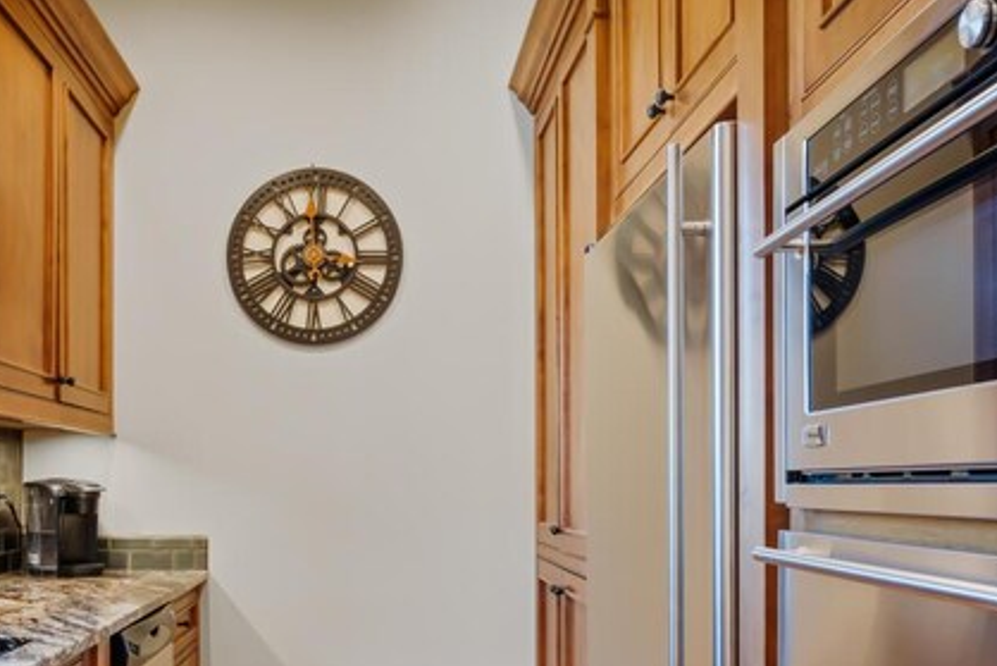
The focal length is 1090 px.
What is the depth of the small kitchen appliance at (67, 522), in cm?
336.1
